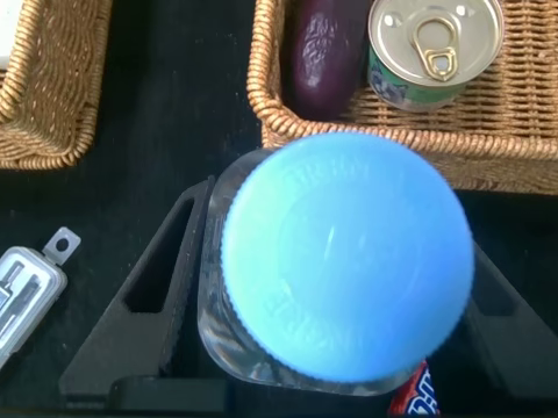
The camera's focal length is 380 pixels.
Work out how far the can at (433,49) is from the camera's viewpoint.
A: 36.7 cm
B: 19.1 cm
B
Distance of the point at (49,305) from camera < 30 cm?
A: No
B: Yes
B
Estimate how far from the lens the point at (291,38) is.
A: 20.3 cm
B: 10.1 cm
C: 40.8 cm
D: 5.0 cm
A
The point at (137,189) vs the point at (298,119), which is nearer the lens?
A: the point at (298,119)
B: the point at (137,189)
A
What distance separates the can at (433,49) from the point at (137,189)?
A: 4.0 cm
B: 8.5 cm
C: 18.0 cm
D: 1.9 cm
C
